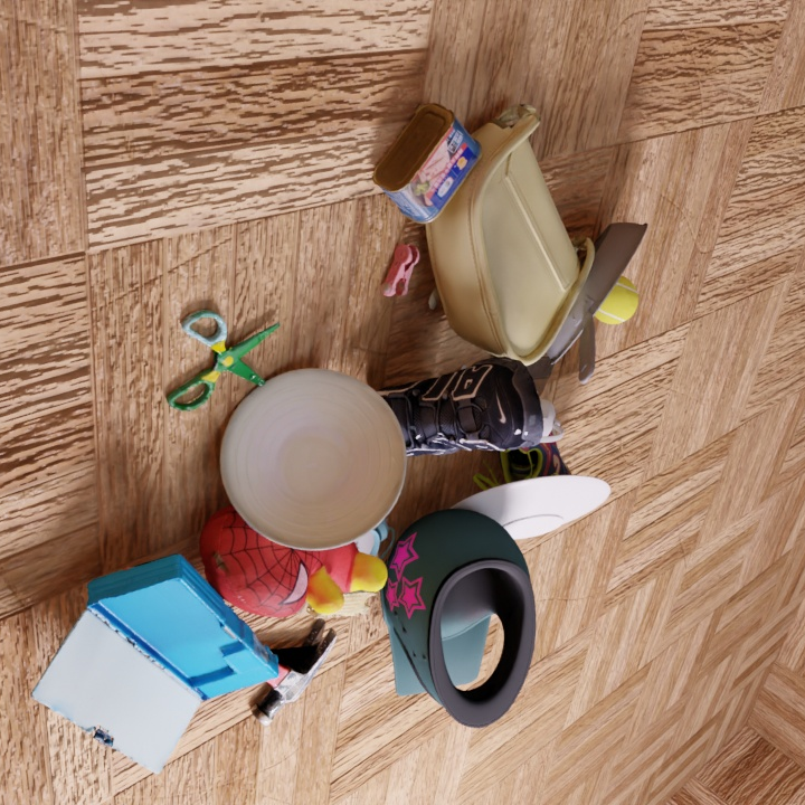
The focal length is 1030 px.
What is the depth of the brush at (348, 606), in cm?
123.8
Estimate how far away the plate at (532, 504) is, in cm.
135.8
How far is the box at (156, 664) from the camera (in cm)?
98.6
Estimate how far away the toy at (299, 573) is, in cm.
105.9
